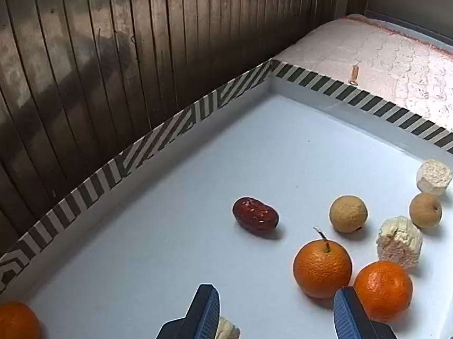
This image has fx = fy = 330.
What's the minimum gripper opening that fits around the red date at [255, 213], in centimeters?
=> 2.0 cm.
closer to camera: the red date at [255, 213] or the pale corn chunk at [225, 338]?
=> The pale corn chunk.
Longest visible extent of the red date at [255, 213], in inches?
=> 1.2 in.
